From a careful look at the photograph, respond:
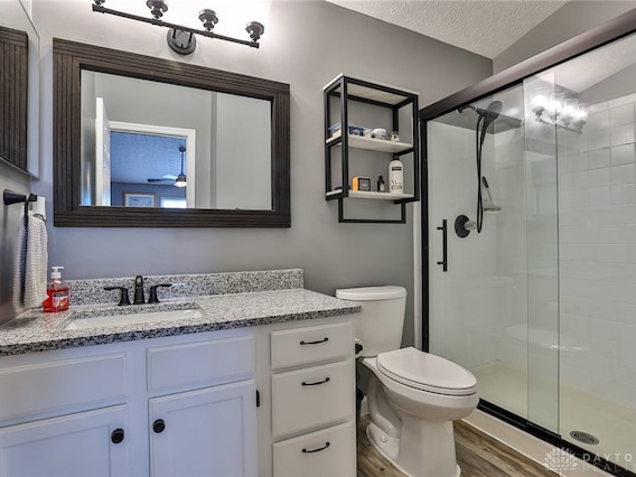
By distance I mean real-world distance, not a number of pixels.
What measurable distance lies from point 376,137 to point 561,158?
45.6 inches

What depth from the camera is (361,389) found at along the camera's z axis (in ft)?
6.72

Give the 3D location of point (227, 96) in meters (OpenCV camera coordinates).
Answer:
(-0.47, -0.73, 1.73)

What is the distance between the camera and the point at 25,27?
1.23 metres

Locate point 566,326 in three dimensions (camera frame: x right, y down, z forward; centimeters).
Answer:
(149, 53, 208)

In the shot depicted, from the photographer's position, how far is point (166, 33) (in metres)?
1.59

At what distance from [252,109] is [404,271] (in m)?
1.40

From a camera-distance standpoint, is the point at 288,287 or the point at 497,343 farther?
the point at 497,343

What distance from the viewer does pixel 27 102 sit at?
123cm

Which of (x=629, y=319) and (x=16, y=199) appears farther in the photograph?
(x=629, y=319)

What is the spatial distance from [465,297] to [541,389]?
67cm

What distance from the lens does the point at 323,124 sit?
1971 mm

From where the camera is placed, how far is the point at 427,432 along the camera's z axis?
4.93 ft

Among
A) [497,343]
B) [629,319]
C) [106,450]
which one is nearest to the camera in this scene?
[106,450]

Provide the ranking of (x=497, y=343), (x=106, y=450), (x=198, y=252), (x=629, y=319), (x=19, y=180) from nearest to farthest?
(x=106, y=450)
(x=19, y=180)
(x=198, y=252)
(x=629, y=319)
(x=497, y=343)

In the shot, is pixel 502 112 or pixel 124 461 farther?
pixel 502 112

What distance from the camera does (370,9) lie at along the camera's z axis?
2094 millimetres

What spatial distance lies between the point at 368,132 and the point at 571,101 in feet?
3.94

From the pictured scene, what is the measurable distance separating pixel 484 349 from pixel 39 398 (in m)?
2.45

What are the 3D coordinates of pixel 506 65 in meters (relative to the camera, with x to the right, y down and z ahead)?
(1.41, -1.29, 2.57)

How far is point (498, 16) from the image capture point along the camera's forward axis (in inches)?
86.9

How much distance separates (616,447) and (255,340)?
1.85 meters

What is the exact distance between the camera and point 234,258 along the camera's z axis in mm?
1720
